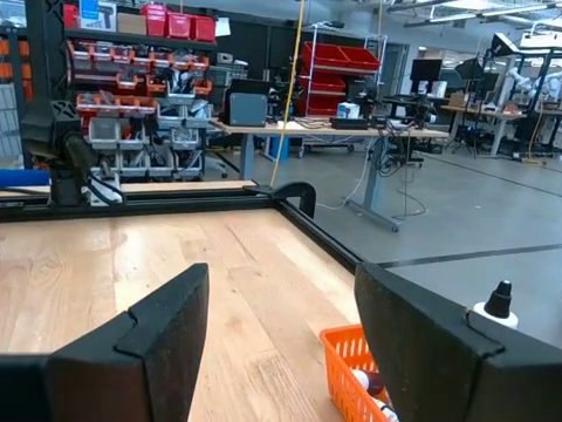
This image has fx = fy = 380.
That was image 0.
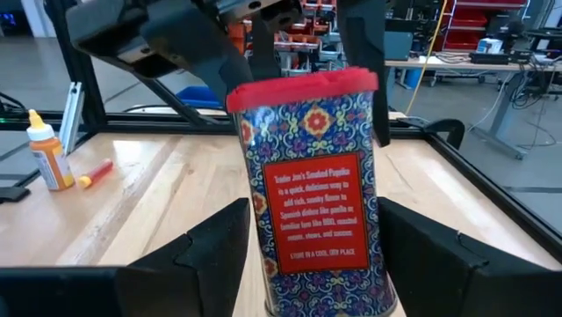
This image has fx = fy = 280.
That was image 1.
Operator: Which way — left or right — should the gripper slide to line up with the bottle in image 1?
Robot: Left
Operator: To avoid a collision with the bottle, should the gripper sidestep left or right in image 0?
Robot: Left
